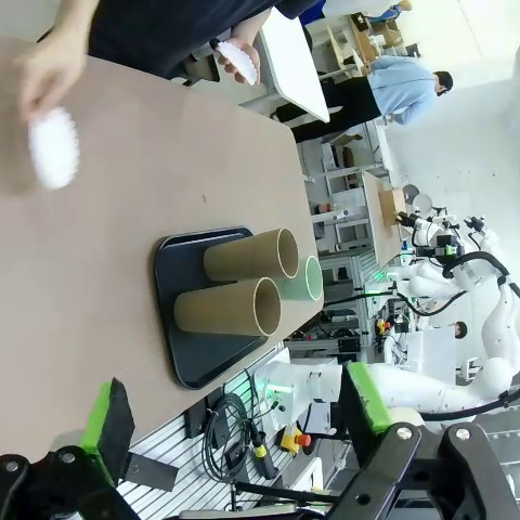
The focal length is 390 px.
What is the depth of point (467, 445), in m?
0.07
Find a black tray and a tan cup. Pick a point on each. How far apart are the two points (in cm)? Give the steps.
Black tray: pixel (200, 356), depth ≈ 68.0 cm
Tan cup: pixel (242, 308), depth ≈ 54.4 cm
Gap in the image plane ≈ 11.9 cm
Depth gap = 68.0 - 54.4 = 13.6 cm
Distance = sqrt(gap in the image plane^2 + depth gap^2) = sqrt(11.9^2 + 13.6^2) = 18.1 cm
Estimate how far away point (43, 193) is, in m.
0.47
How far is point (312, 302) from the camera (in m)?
1.15
